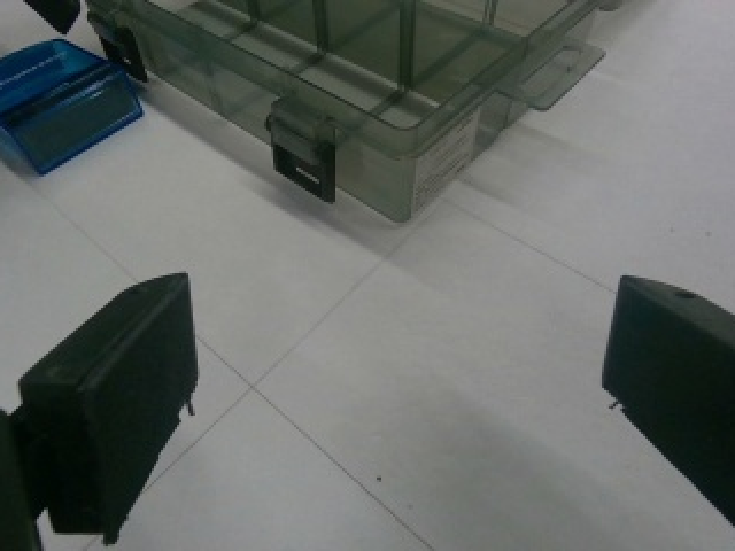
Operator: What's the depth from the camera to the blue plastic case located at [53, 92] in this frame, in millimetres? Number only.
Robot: 197
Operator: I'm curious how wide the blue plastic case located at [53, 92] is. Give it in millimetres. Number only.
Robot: 48
